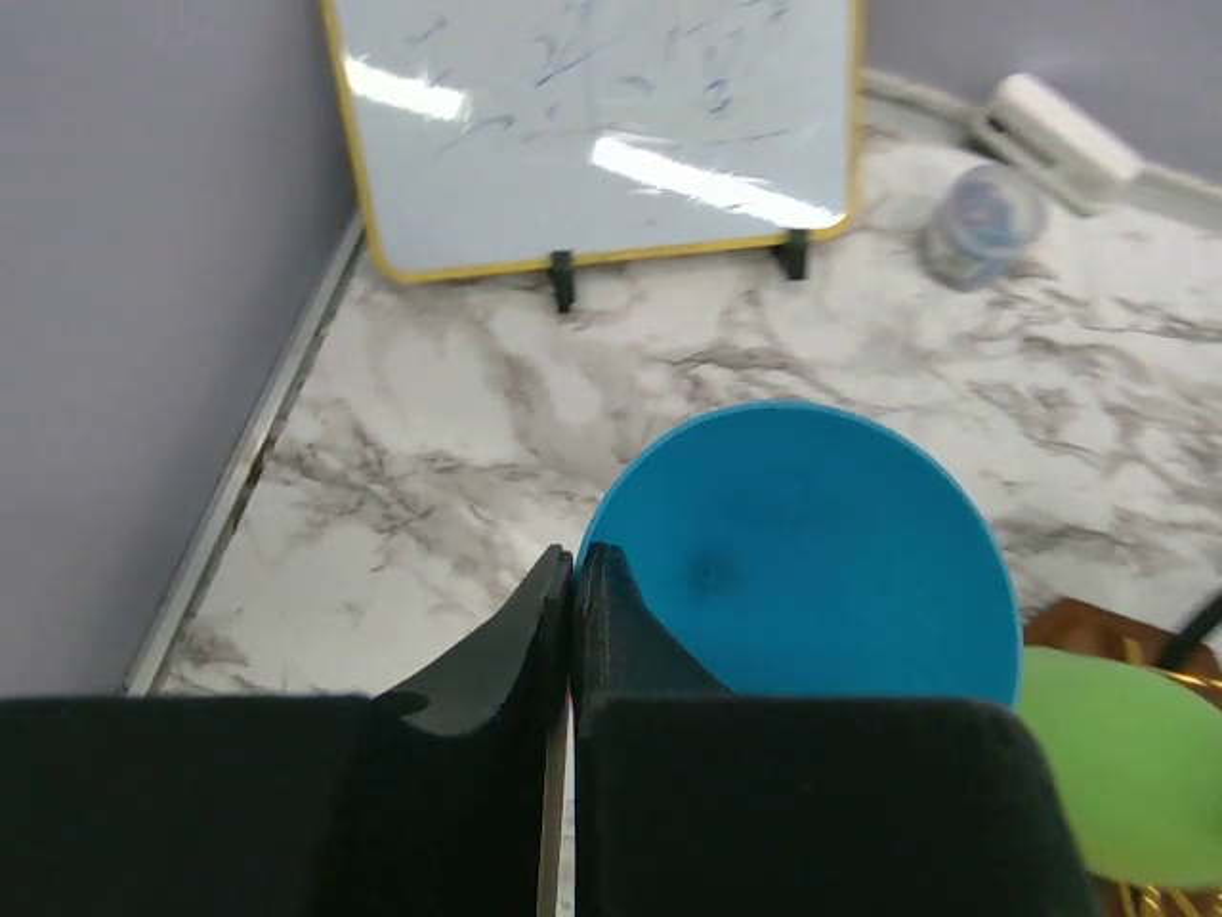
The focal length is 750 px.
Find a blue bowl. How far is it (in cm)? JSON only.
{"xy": [808, 553], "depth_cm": 17.8}
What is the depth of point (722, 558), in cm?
18.7
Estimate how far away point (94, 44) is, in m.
0.30
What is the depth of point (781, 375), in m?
0.47
